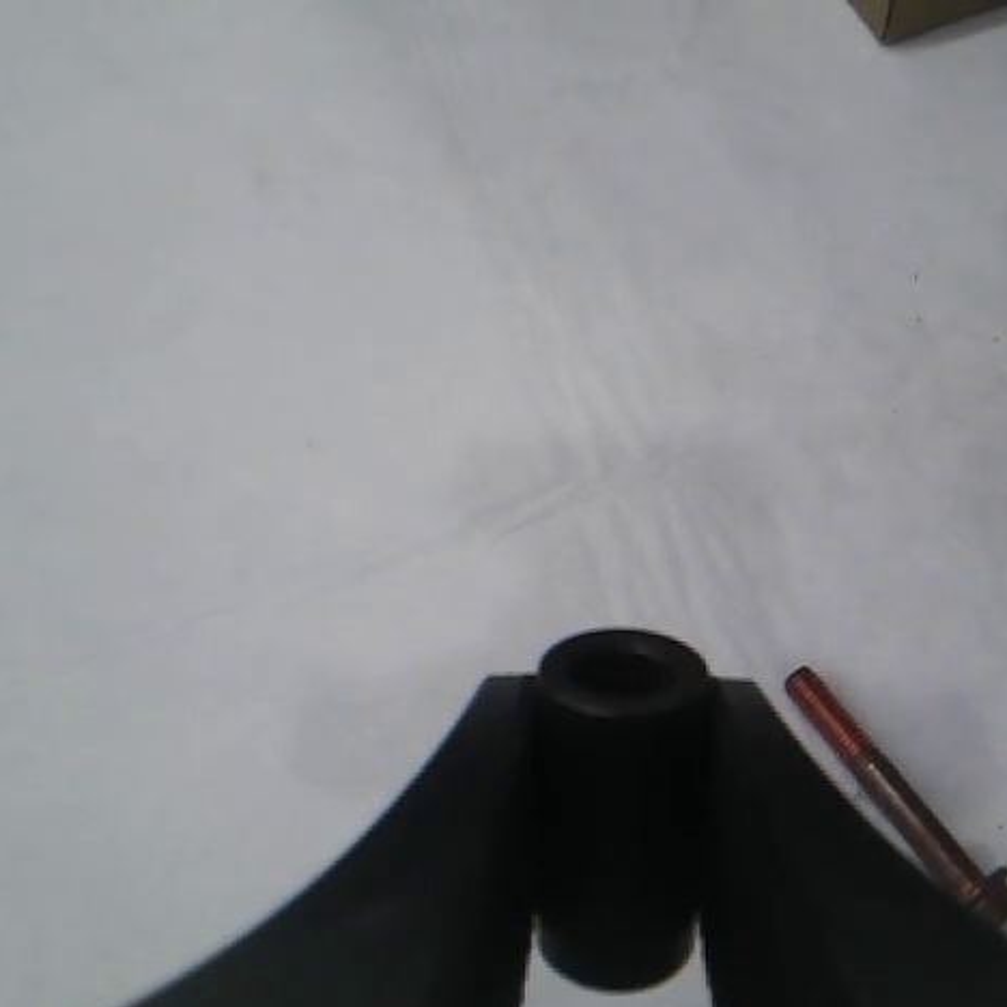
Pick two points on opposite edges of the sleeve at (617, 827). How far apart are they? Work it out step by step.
Actual size: about 3.8 cm
Edges: (604, 991), (633, 628)
Size in pixels = sqrt((633 - 604)^2 + (991 - 628)^2) = 364 px
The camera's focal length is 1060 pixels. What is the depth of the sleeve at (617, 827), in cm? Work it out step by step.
Depth = focal length * actual size / size in pixels = 1060 * 3.8 / 364 = 11.1 cm
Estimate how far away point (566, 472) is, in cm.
31.5
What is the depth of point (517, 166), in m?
0.372
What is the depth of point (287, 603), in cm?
29.8
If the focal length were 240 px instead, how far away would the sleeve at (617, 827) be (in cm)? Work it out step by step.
Depth = focal length * actual size / size in pixels = 240 * 3.8 / 364 = 2.5 cm
